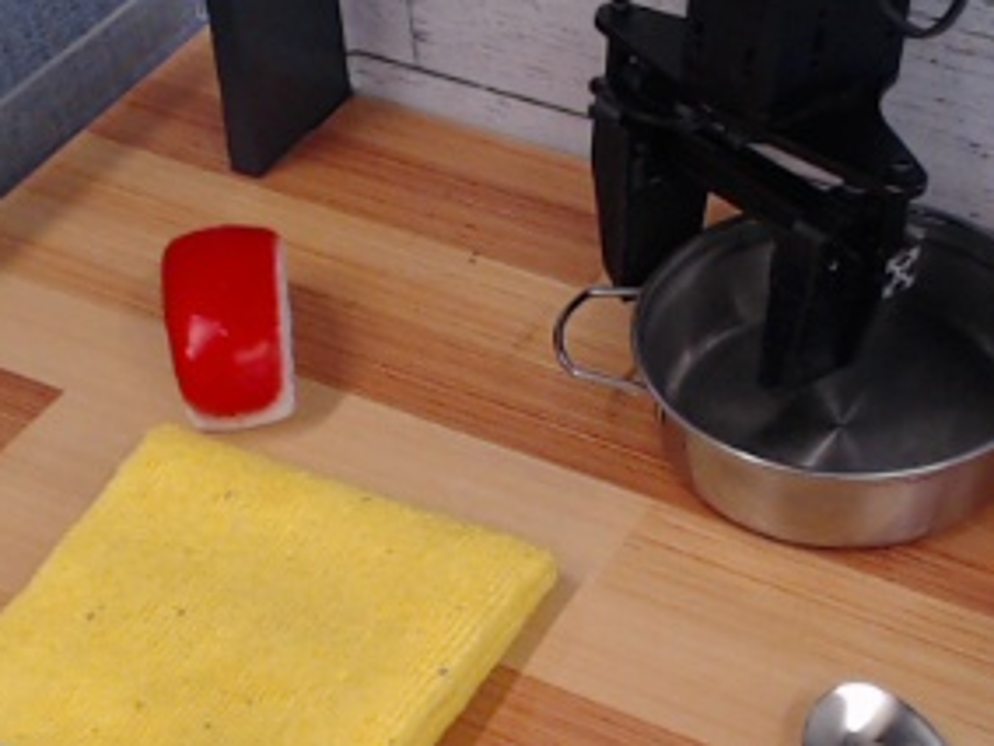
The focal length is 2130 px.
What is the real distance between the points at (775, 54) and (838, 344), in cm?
7.7
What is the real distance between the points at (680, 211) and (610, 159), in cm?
3.0
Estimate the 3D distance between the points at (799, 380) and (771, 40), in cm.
8.0
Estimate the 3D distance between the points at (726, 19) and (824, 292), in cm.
6.3
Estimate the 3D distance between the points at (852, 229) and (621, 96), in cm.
7.3
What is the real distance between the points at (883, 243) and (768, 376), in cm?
4.8
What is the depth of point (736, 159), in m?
0.494
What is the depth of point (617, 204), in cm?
51.7
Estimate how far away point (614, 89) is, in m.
0.508
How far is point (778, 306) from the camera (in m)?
0.485
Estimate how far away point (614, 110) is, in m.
0.504
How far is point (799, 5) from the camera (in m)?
0.458
